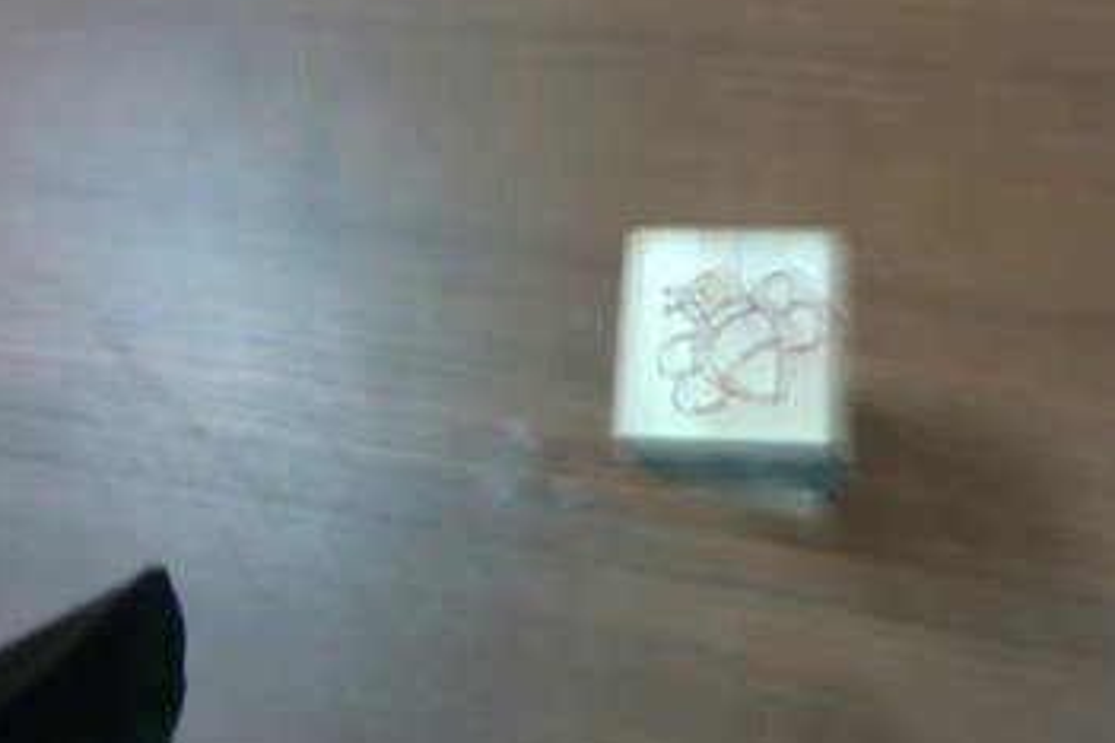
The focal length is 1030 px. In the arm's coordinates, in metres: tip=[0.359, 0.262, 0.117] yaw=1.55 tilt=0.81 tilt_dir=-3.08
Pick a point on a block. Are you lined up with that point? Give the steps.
Block: at (735, 303)
Going straight down, the gripper lands at: (742, 660)
Gap right in the picture ≈ 0.003 m
Gap up in the picture ≈ 0.046 m
Picture right, in the arm's axes = (cos(yaw), sin(yaw)) = (cos(1.55), sin(1.55)) = (0.021, 1.000)
Picture up, in the arm's axes = (-sin(yaw), cos(yaw)) = (-1.000, 0.021)
Move = gap right × picture right + gap up × picture up = 0.003 × (0.021, 1.000) + 0.046 × (-1.000, 0.021) = (-0.046, 0.004) m
Goal = tip + move = (0.359, 0.262) + (-0.046, 0.004) = (0.313, 0.266) m
Distance to move = √((-0.046)² + 0.004²) = 0.046 m
Lined up (within 0.02 m)? 0.046 ≥ 0.02, so no
